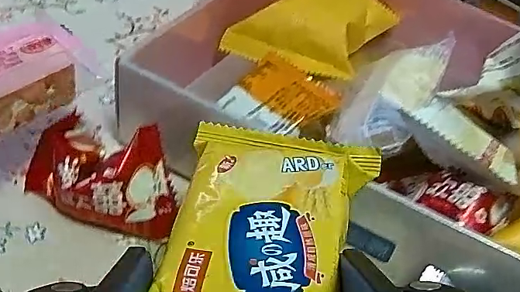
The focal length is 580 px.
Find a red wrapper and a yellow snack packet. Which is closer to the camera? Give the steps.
Red wrapper: at (123, 193), depth ≈ 22.1 cm
Yellow snack packet: at (244, 284), depth ≈ 13.2 cm
Comparison: 13.2 < 22.1
Closer: yellow snack packet
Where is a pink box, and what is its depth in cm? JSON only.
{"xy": [411, 242], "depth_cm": 20.8}
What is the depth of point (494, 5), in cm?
100.5
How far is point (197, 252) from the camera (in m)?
0.139
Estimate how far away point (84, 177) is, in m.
0.221
